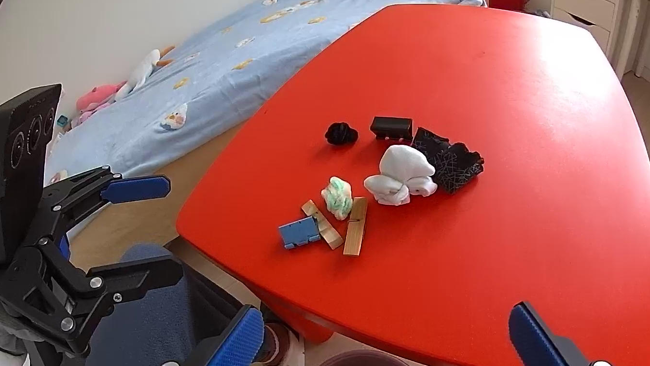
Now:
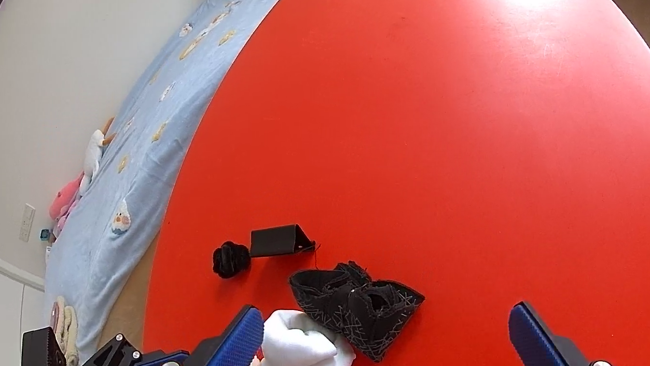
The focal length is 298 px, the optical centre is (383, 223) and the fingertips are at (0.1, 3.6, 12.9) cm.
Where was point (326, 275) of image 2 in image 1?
[435, 137]
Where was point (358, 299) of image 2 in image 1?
[458, 144]
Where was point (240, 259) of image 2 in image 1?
[350, 135]
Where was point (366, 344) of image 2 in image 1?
[454, 172]
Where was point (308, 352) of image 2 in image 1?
[422, 162]
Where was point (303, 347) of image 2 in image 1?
[420, 158]
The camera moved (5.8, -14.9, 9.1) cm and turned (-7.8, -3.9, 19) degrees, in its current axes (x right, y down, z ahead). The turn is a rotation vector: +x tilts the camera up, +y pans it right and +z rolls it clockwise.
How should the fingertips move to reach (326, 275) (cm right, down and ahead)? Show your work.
In image 1: (435, 137)
Lens distortion: small
With the camera's turn undone = (435, 137) rotated by (7.8, 3.9, -19) degrees = (419, 74)
Disparity in y = 74 - 275 = -201 px
Pixels from centre = 74 - 223 = -149 px
Depth = (focal length * move down - pixels from centre * move ahead) / disparity = (298 * (-14.9) - (-149) * 9.1) / (-201) = (-4440.2 - (-1355.9)) / (-201) = -3084.3 / (-201) = 15.3 cm
Right of the camera = (x - centre x) * depth / focal length = (326 - 383) * 15.3 / 298 = -2.9 cm
Down from the camera = (y - centre y) * depth / focal length = (275 - 223) * 15.3 / 298 = 2.7 cm
Offset = (right, down, depth) - fingertips = (-2.9, 2.7, 15.3) - (0.1, 3.6, 12.9) = (-3.0, -0.9, 2.4) cm
Would closing now pinch that exact spot? no
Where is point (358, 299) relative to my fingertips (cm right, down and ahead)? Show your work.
In image 1: (458, 144)
Lens distortion: small
With the camera's turn undone = (458, 144) rotated by (7.8, 3.9, -19) degrees = (445, 72)
Disparity in y = 72 - 299 = -227 px
Pixels from centre = 72 - 223 = -151 px
Depth = (focal length * move down - pixels from centre * move ahead) / disparity = (298 * (-14.9) - (-151) * 9.1) / (-227) = (-4440.2 - (-1374.1)) / (-227) = -3066.1 / (-227) = 13.5 cm
Right of the camera = (x - centre x) * depth / focal length = (358 - 383) * 13.5 / 298 = -1.1 cm
Down from the camera = (y - centre y) * depth / focal length = (299 - 223) * 13.5 / 298 = 3.4 cm
Offset = (right, down, depth) - fingertips = (-1.1, 3.4, 13.5) - (0.1, 3.6, 12.9) = (-1.2, -0.2, 0.6) cm
Would closing now pinch that exact spot? maybe
